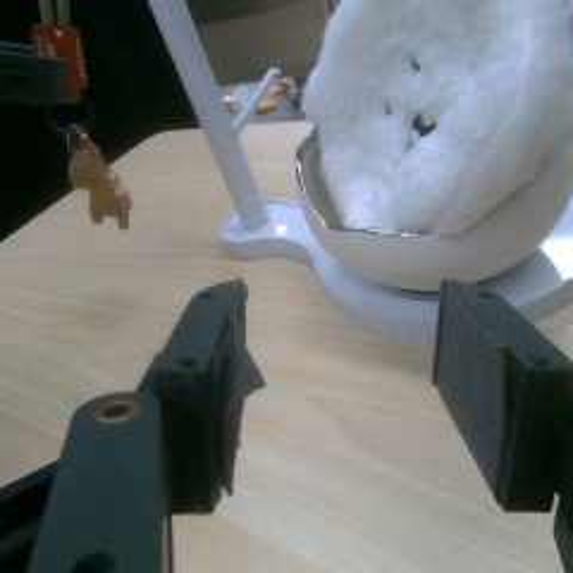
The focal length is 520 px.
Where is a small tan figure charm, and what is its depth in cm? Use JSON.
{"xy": [94, 177], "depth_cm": 32.1}
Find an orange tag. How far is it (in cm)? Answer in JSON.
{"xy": [56, 37], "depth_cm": 27.6}
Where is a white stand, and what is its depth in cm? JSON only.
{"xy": [266, 232], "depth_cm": 37.3}
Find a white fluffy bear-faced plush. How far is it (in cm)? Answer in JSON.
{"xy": [445, 79], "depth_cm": 20.2}
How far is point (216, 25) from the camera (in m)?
1.79
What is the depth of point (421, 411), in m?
0.23
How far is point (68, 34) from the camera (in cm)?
27.9
